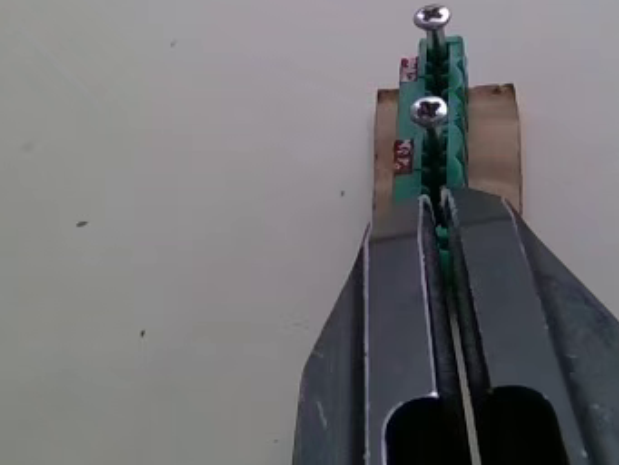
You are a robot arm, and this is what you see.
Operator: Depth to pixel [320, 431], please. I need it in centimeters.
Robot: Roughly 6.4 cm.
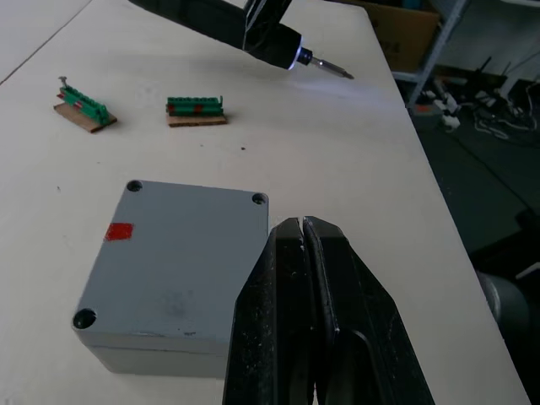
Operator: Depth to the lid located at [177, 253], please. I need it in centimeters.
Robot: Roughly 14.3 cm.
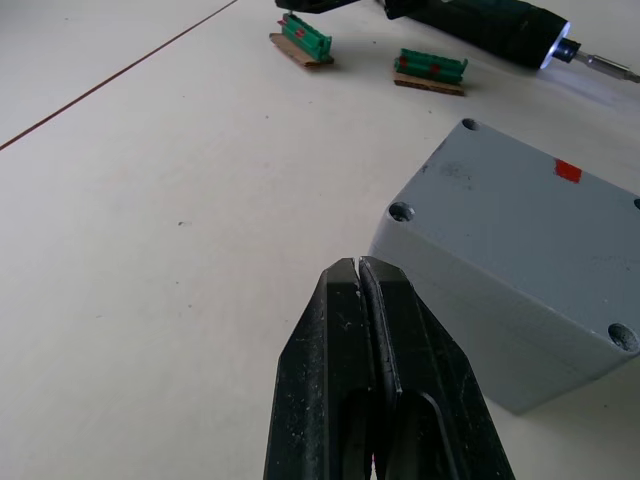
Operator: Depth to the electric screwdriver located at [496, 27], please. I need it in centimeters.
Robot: Roughly 30.1 cm.
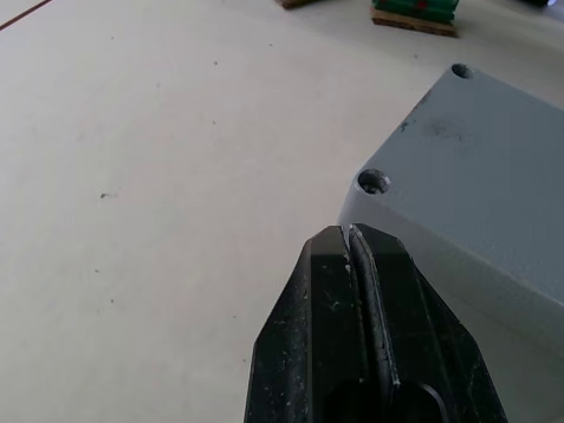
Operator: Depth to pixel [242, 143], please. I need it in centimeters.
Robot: Roughly 19.1 cm.
